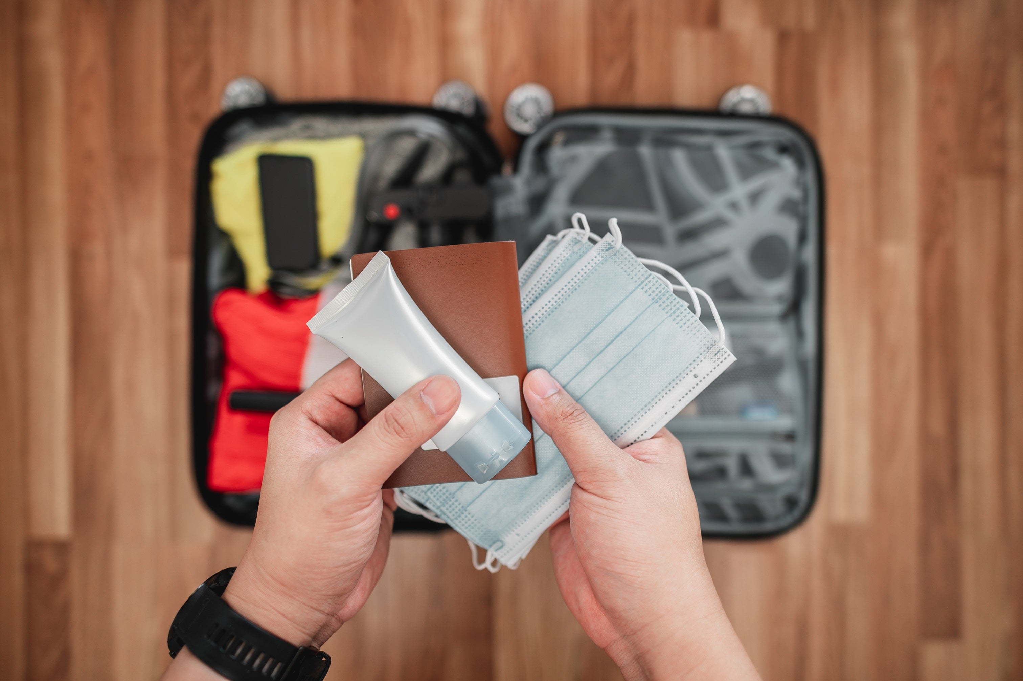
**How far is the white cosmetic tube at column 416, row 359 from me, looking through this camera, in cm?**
I'd estimate 30 cm.

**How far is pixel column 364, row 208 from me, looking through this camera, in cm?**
I'd estimate 43 cm.

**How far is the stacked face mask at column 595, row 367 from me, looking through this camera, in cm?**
I'd estimate 34 cm.

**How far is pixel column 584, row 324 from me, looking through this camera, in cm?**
I'd estimate 34 cm.

